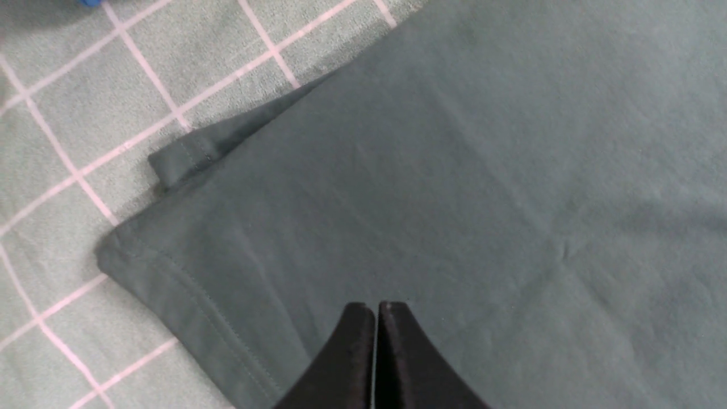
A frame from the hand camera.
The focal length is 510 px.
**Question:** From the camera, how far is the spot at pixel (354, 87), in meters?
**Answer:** Depth: 0.207 m.

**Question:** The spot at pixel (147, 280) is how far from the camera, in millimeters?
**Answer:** About 213 mm.

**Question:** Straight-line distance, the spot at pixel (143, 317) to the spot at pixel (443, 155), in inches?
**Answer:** ~5.6 in

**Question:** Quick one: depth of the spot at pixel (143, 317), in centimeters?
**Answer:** 21.5 cm or so.

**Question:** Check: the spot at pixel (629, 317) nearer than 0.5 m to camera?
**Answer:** Yes.

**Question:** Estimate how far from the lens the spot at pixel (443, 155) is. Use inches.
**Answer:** That's 8.3 in.

